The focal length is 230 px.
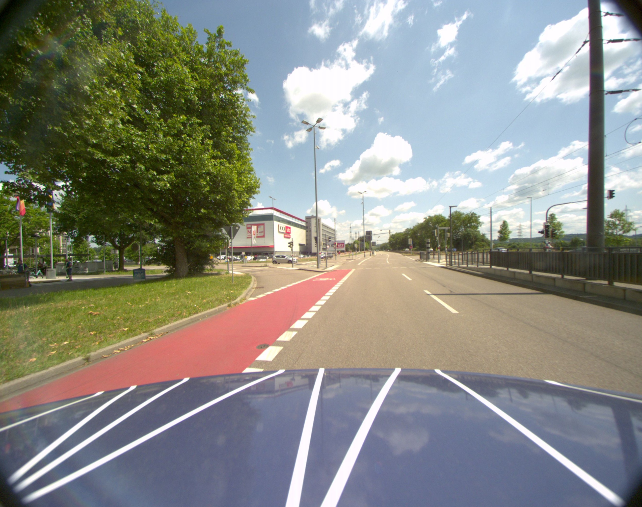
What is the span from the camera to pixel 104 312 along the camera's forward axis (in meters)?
5.82

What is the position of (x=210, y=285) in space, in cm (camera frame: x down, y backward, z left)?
(148, -1148, 568)

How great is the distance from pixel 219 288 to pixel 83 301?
14.1ft

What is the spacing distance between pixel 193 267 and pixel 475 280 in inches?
691

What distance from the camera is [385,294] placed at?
27.2 feet

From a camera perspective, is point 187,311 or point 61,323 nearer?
point 61,323

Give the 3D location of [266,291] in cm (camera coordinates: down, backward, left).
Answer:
(162, -1036, 257)

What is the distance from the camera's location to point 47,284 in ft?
57.9

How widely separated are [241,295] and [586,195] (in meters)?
11.5

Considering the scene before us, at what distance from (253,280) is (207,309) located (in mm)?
7899

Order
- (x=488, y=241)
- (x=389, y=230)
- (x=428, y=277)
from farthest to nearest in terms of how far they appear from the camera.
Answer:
(x=488, y=241)
(x=389, y=230)
(x=428, y=277)

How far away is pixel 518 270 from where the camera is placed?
9.10 m

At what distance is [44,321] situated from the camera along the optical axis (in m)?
5.27

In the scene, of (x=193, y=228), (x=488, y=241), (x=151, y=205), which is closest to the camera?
(x=151, y=205)

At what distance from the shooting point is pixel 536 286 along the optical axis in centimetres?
787

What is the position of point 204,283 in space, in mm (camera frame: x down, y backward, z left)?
(1469, -11945, 6217)

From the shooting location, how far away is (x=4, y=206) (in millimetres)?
33314

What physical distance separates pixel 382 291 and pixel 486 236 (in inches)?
3259

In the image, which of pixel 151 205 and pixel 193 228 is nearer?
pixel 151 205

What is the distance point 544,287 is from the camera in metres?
7.51

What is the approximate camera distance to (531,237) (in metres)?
49.4

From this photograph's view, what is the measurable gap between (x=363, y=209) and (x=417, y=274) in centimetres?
3724
